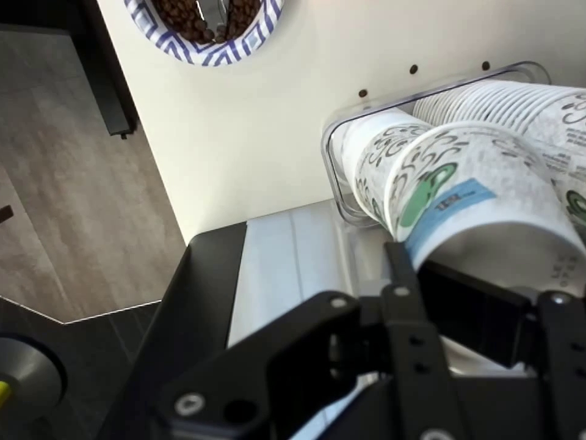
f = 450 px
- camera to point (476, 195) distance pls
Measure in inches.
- 6.4 inches
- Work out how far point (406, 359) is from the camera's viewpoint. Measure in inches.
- 3.5 inches
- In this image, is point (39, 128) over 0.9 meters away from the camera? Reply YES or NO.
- YES
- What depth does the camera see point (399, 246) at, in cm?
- 15.8 centimeters
